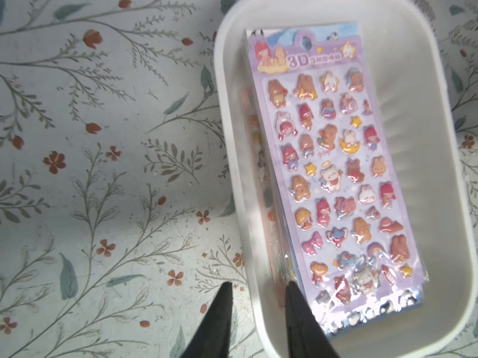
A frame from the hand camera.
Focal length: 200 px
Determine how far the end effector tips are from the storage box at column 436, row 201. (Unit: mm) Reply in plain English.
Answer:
I estimate 155 mm.
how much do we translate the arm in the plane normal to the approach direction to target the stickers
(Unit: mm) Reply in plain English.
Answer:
61 mm right and 24 mm up in the gripper frame.
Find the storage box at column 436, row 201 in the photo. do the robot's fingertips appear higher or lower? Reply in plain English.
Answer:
In the photo, the robot's fingertips appear lower than the storage box at column 436, row 201.
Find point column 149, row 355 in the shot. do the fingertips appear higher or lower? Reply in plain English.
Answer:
The fingertips are higher in the shot.
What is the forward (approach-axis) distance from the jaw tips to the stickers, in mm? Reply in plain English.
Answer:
Still 71 mm.
